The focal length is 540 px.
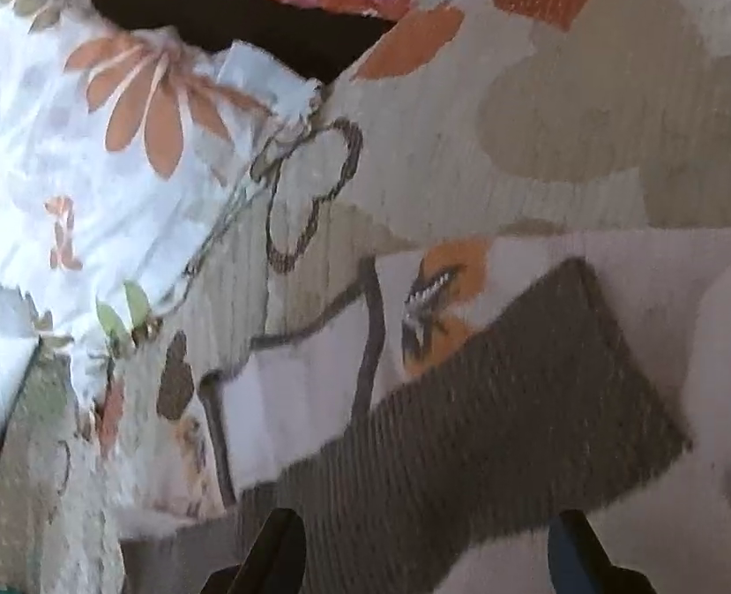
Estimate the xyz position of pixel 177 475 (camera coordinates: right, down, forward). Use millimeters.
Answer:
(-139, 124, 362)

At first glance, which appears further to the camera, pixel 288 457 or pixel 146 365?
pixel 146 365

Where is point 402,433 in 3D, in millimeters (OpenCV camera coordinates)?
(13, 50, 195)

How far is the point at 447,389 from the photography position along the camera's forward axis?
0.19 meters

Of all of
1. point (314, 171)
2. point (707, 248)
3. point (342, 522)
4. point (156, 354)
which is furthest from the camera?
point (156, 354)

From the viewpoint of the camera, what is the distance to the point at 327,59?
0.43 meters

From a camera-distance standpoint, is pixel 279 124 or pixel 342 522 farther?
pixel 279 124

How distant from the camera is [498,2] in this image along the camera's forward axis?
276 mm

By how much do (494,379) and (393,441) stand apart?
0.152 ft

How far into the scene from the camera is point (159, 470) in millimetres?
395

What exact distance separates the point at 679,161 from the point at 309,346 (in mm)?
183

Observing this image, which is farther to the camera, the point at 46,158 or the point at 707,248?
the point at 46,158

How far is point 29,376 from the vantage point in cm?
76.1

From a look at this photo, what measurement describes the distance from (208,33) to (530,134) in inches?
12.44

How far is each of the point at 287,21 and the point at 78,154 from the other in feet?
0.66

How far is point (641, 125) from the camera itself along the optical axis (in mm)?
179

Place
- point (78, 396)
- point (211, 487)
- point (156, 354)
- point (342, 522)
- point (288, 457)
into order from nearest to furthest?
point (342, 522), point (288, 457), point (211, 487), point (156, 354), point (78, 396)

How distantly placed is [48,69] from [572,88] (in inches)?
15.09

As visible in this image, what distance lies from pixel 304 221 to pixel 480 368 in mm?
185

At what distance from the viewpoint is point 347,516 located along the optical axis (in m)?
0.20

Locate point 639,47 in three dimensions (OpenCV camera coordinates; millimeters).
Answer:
(109, -109, 189)

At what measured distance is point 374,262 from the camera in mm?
241

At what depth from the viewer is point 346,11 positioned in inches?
16.29
